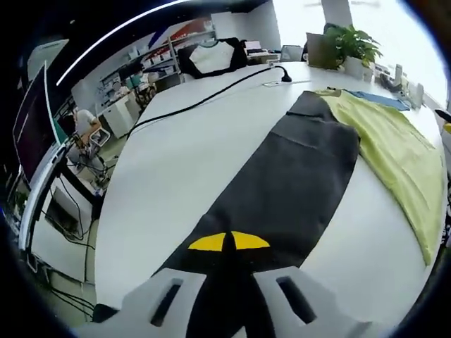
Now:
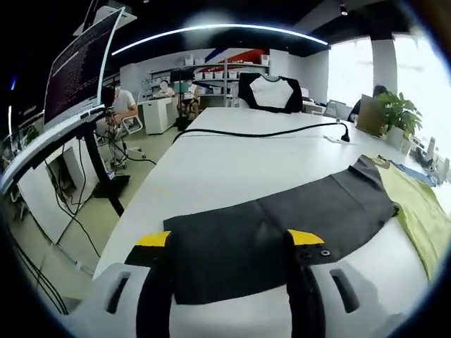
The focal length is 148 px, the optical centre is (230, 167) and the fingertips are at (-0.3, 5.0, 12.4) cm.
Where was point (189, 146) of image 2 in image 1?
[138, 140]
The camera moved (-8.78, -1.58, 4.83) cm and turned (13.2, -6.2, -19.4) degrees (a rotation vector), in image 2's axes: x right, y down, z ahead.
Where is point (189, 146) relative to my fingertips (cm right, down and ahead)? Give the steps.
In image 1: (138, 140)
Lens distortion: too large to triangulate
Depth by eye ≈ 30.7 cm
Right of the camera ≈ -8.9 cm
Down from the camera ≈ -4.3 cm
Offset = (right, down, depth) - fingertips = (-8.9, -4.3, 30.7) - (-0.3, 5.0, 12.4) = (-8.6, -9.3, 18.3) cm
Would the fingertips close on that exact spot? no
